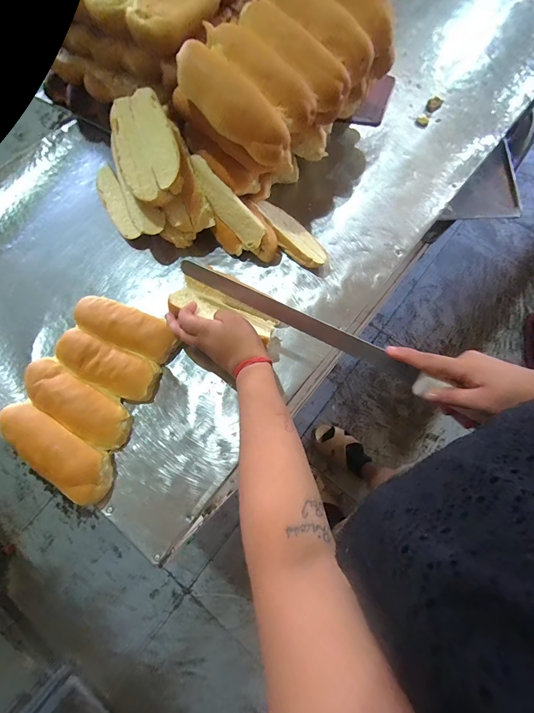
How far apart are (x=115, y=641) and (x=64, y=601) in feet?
0.75

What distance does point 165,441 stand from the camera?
0.42 metres

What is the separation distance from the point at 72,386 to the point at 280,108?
428 mm

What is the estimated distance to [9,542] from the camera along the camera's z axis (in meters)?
1.17

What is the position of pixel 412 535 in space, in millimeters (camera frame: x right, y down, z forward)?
(82, 101, 183)

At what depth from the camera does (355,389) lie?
127.0cm

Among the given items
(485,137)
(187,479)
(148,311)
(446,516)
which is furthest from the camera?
(485,137)

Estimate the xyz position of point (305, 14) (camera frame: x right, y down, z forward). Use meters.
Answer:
(0.047, -0.422, 0.403)

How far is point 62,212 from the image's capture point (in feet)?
1.74

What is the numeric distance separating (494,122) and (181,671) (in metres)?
1.61

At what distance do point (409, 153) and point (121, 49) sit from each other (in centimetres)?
44.9

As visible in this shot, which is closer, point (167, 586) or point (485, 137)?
point (485, 137)

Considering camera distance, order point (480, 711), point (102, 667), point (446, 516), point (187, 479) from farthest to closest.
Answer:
point (102, 667)
point (187, 479)
point (446, 516)
point (480, 711)

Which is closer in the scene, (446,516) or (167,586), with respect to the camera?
(446,516)

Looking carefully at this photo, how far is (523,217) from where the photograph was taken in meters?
1.41

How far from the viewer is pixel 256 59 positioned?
37.5 cm

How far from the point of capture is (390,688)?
0.15m

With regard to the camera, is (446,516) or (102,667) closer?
(446,516)

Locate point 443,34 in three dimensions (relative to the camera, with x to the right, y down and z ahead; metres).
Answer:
(0.325, -0.591, 0.599)

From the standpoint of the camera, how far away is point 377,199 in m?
0.51

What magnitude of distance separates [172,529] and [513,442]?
0.37 metres

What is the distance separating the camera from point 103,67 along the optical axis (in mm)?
491

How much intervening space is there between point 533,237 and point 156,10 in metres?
1.65
